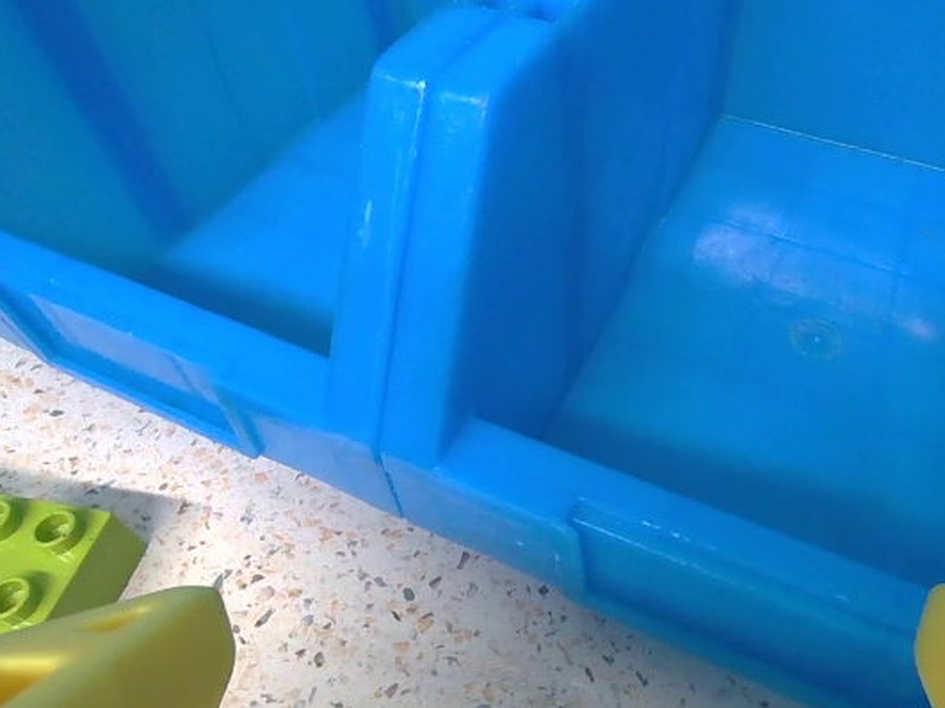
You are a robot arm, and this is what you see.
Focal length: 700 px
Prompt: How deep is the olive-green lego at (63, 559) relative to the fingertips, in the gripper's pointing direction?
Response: 0.051 meters in the pointing direction.

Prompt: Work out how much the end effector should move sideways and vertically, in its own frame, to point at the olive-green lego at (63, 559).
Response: Shift 0.114 meters to the left and 0.036 meters down.

